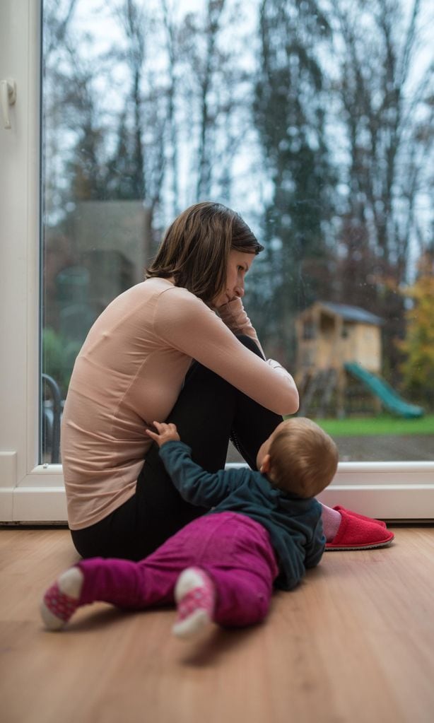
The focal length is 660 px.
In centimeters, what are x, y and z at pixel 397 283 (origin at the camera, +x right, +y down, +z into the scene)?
(56, -24, 202)

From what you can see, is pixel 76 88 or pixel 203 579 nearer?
pixel 203 579

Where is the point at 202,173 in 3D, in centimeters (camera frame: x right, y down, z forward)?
(-4, -57, 197)

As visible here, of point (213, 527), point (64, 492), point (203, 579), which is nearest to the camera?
point (203, 579)

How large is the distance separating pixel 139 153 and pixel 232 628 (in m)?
1.41

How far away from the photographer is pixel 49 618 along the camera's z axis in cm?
103

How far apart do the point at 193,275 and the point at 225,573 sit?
67cm

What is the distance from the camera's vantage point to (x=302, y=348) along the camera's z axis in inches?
78.9

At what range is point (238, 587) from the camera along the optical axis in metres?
1.02

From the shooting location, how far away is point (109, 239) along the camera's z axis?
197 cm

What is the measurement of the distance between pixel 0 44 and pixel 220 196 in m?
0.75

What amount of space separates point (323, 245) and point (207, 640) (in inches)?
51.8

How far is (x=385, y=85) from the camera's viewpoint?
1980 mm

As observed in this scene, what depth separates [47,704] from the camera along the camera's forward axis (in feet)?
2.62

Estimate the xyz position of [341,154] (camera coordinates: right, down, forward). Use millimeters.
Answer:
(379, -630, 1995)

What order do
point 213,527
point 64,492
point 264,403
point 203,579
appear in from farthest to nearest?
1. point 64,492
2. point 264,403
3. point 213,527
4. point 203,579

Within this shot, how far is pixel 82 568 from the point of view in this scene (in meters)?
1.00

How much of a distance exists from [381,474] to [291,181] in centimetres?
91

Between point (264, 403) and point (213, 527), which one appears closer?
point (213, 527)

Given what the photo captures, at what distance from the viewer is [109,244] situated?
1968mm

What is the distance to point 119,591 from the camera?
106cm

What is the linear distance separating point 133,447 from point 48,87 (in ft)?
3.76
